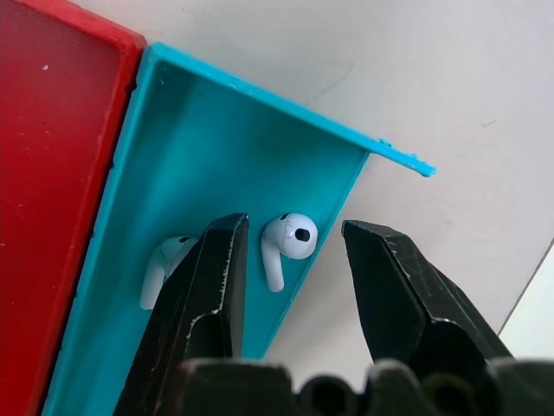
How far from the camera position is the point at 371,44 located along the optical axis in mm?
109

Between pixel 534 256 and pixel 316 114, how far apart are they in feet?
0.532

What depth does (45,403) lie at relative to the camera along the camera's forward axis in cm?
11.2

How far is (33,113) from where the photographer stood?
91 mm

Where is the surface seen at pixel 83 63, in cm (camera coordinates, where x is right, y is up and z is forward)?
(-4.9, 3.8, 8.9)

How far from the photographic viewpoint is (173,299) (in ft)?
0.219

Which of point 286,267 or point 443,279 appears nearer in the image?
point 443,279

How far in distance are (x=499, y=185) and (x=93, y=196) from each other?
6.21 inches

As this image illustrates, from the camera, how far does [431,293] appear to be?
66 mm

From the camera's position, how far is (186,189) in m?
0.112

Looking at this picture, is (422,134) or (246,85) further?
(422,134)

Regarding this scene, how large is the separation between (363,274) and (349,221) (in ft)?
0.071

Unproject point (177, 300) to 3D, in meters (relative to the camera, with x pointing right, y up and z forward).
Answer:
(-0.018, -0.018, 0.066)

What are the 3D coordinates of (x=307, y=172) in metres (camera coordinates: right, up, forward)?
(0.012, 0.012, 0.118)

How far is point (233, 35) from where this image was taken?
97 mm

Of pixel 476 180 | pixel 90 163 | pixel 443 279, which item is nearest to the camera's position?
pixel 443 279

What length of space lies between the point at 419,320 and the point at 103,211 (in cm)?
7.7

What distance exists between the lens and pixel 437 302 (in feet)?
0.212

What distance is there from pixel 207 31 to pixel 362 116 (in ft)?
0.186

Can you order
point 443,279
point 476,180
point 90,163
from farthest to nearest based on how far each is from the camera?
point 476,180, point 90,163, point 443,279

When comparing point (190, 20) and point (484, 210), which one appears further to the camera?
point (484, 210)

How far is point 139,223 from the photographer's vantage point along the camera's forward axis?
0.366ft
